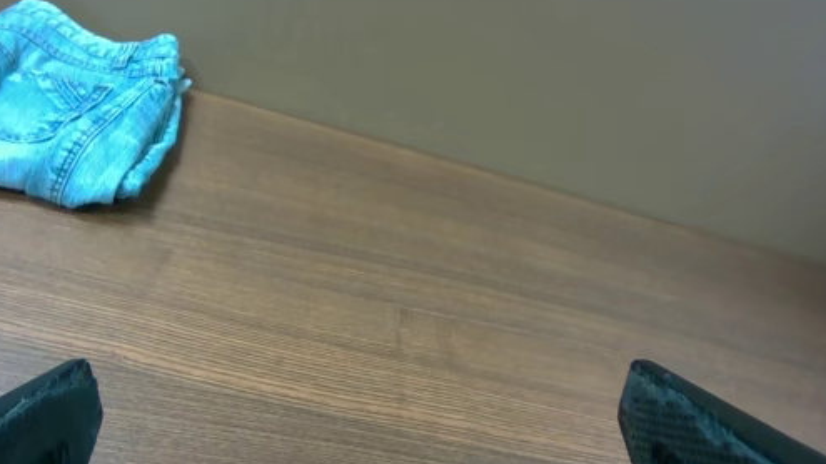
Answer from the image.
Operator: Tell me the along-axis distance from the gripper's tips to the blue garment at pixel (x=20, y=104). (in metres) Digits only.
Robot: 0.342
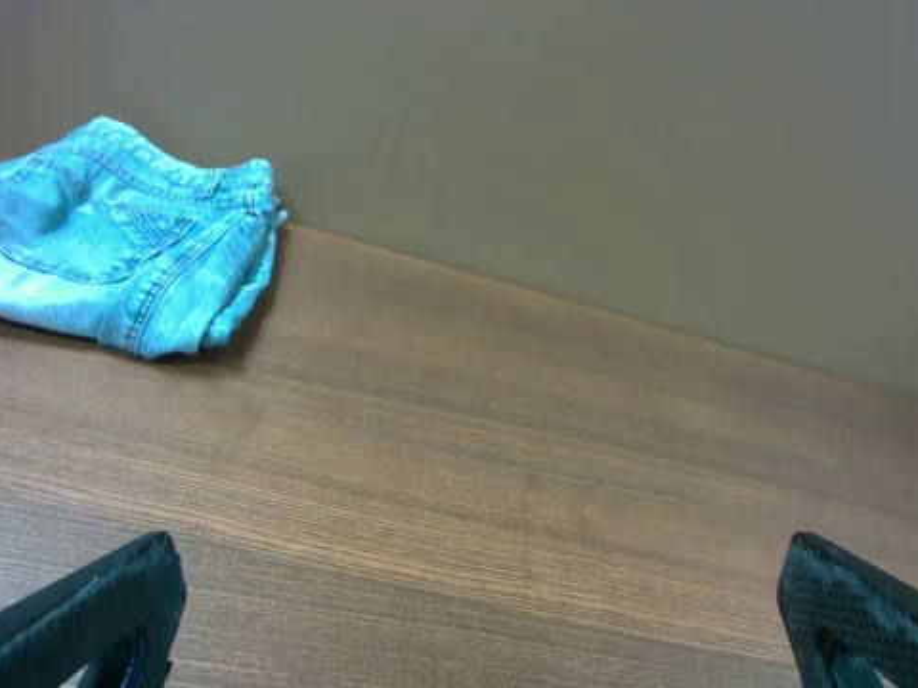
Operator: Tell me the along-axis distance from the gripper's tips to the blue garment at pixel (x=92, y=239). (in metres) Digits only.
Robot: 0.339
